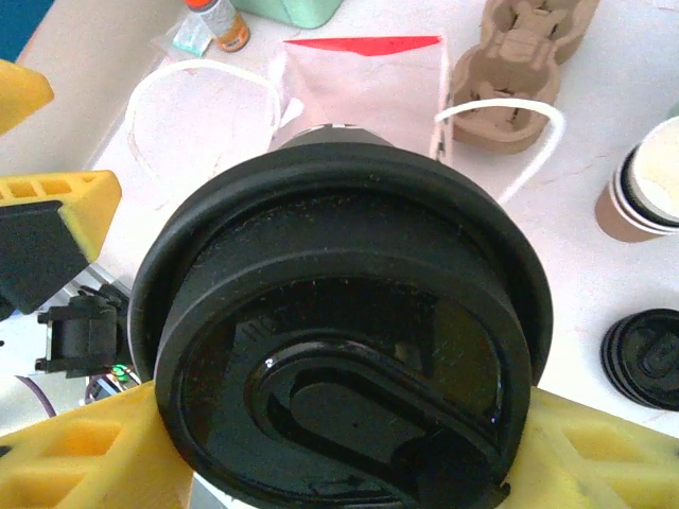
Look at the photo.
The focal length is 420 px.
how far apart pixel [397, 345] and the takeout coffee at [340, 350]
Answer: 0.010 m
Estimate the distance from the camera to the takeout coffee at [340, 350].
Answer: 0.069 m
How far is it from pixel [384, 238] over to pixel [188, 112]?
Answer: 0.640 m
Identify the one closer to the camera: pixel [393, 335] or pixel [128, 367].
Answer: Pixel [393, 335]
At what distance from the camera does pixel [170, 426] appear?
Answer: 0.080 m
